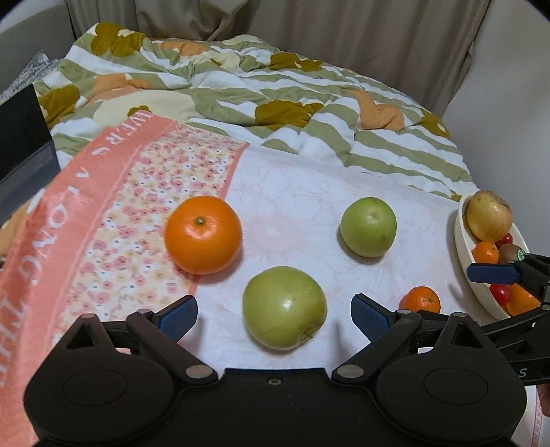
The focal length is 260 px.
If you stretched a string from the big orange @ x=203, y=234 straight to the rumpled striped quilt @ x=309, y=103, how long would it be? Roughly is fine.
around 69 cm
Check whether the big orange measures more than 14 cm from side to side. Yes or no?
no
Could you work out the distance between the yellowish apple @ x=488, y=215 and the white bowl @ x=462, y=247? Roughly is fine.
around 7 cm
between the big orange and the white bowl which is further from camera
the white bowl
